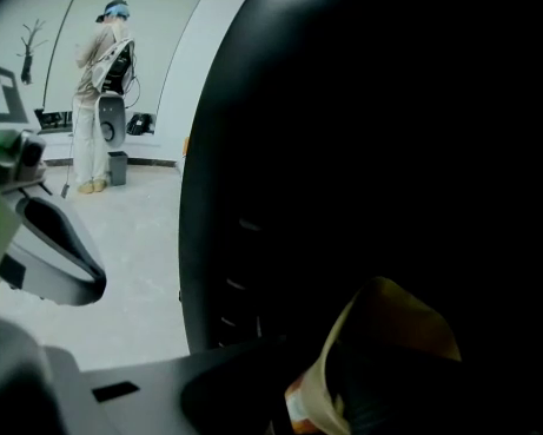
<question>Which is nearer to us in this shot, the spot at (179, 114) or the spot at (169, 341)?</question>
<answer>The spot at (169, 341)</answer>
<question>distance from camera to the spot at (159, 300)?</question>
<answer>Roughly 72.5 centimetres</answer>
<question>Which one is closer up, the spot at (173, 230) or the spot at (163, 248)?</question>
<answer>The spot at (163, 248)</answer>
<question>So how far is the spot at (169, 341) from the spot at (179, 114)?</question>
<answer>Roughly 253.1 centimetres</answer>
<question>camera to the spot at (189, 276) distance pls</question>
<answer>Roughly 16.8 centimetres</answer>
